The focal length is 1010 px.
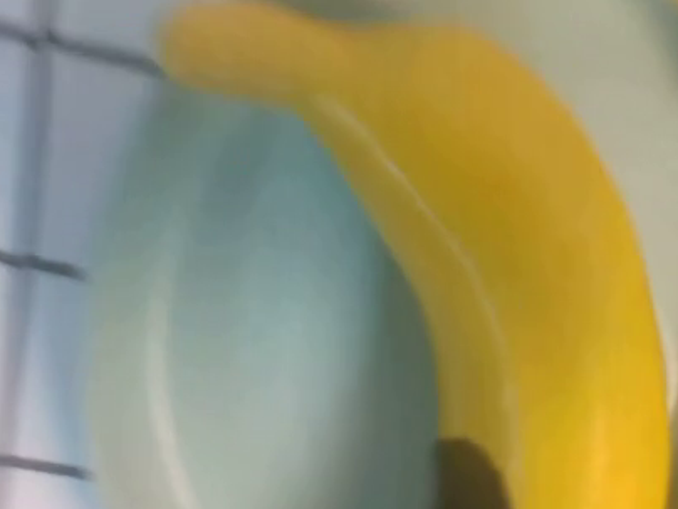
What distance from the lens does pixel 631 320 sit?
170 millimetres

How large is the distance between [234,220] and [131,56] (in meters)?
0.037

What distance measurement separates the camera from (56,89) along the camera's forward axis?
0.656ft

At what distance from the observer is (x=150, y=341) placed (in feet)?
0.669

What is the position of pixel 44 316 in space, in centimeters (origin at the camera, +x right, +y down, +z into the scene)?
(-6.1, 1.3, 20.8)

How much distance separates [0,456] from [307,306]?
73mm

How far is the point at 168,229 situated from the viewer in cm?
20.0

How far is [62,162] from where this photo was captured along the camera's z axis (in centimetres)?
20.2

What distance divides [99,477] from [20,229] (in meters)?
0.052

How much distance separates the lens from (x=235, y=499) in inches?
8.35

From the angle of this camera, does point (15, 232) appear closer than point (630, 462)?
No

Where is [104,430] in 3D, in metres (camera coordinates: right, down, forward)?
(-0.046, 0.035, 0.197)

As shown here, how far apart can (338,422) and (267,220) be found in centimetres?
4.5

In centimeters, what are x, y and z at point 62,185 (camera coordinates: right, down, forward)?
(-5.5, -1.4, 20.3)

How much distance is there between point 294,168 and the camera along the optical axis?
0.664ft

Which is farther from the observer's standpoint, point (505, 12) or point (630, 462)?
point (505, 12)

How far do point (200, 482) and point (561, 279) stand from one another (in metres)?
0.090

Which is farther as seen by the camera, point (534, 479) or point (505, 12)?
point (505, 12)

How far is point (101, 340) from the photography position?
19.4cm

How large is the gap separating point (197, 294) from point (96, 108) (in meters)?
0.041

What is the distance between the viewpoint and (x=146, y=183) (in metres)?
0.193
